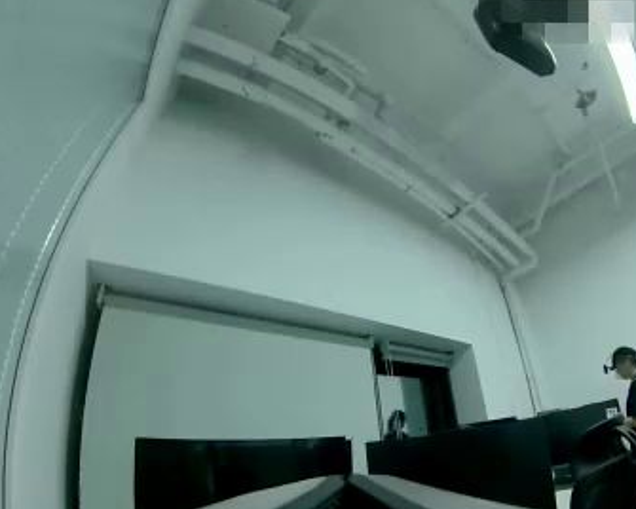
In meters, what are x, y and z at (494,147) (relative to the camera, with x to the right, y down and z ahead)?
(1.576, -1.068, 2.440)

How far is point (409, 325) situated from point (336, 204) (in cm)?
83.4

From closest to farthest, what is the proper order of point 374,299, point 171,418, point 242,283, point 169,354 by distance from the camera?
1. point 171,418
2. point 169,354
3. point 242,283
4. point 374,299

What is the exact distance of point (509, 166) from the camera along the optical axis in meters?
2.587

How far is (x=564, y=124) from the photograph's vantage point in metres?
2.214

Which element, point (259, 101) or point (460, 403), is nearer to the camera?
point (259, 101)

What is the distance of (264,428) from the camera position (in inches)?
36.93

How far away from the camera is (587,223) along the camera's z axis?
2.345 m

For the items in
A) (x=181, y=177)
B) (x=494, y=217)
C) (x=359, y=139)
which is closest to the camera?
(x=181, y=177)

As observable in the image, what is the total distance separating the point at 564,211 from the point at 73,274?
3.878 metres

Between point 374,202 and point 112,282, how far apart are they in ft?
5.420

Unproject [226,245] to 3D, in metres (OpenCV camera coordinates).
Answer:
(-0.368, -0.043, 1.166)

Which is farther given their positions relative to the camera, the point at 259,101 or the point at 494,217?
the point at 494,217

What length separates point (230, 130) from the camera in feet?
5.444

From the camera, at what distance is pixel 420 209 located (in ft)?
8.082

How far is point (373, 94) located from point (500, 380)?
2150 millimetres

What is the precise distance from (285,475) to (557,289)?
3097 millimetres

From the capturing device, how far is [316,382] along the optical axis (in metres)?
1.168

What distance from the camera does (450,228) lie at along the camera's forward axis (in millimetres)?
2639

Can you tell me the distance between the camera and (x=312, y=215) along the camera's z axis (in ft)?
5.178

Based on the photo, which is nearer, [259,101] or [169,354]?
[169,354]

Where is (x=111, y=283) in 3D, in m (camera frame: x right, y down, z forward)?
(-0.753, 0.067, 0.935)

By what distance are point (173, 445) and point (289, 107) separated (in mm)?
1566
